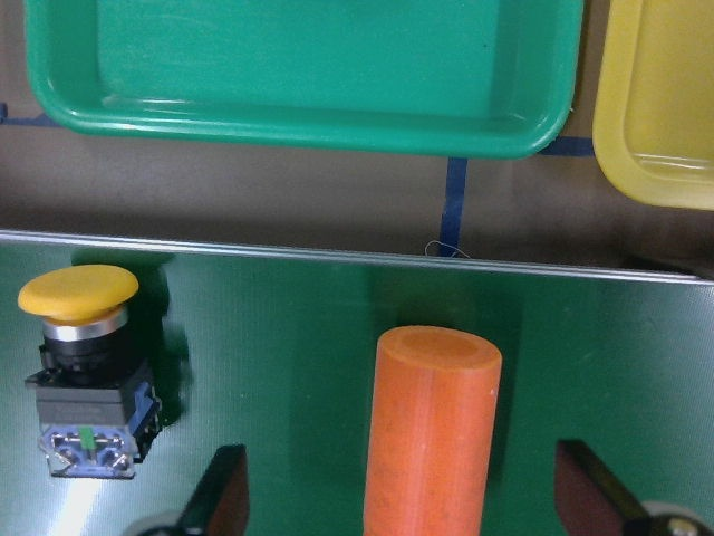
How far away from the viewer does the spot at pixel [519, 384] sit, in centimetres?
Roughly 21.5 centimetres.

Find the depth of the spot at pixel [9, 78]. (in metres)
The depth is 0.260 metres.

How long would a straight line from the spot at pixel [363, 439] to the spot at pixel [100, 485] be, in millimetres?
114 millimetres or so.

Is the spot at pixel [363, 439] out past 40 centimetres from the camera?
No

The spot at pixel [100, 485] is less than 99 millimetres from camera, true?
No

